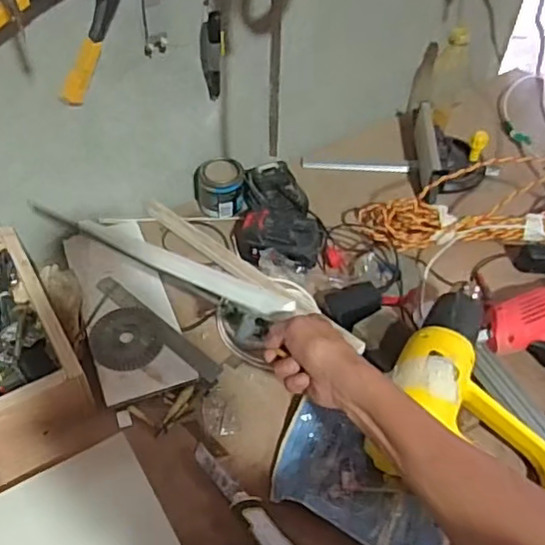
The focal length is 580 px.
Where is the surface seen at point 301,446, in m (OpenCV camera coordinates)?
(0.028, 0.205, 0.693)

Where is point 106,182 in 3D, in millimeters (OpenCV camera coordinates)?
(-261, -140, 861)

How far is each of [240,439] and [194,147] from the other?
0.470 metres

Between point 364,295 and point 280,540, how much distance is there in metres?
0.337

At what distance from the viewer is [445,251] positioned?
2.979 feet

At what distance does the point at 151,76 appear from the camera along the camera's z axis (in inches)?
31.20

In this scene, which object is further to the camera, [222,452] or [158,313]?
[158,313]

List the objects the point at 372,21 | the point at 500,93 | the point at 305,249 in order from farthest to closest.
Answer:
the point at 500,93, the point at 372,21, the point at 305,249

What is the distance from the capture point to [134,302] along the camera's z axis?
0.794 m

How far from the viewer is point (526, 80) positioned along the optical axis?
4.061 ft

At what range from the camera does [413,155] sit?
107.7 centimetres

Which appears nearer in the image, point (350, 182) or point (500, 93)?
point (350, 182)

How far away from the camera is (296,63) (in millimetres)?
939

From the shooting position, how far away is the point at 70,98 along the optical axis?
73.8 cm

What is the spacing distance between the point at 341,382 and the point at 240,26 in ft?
1.813

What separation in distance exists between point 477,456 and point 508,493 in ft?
0.104

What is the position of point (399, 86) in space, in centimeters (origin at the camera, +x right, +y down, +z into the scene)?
(22.0, -34.3, 113.8)

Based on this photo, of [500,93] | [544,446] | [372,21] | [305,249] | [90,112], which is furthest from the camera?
[500,93]

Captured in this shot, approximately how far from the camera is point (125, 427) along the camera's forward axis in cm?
69.5

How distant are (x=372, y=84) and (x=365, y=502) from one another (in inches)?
28.70

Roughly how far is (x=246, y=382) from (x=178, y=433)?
0.365ft

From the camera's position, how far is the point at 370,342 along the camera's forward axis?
0.786 m

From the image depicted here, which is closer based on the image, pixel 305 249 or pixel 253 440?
pixel 253 440
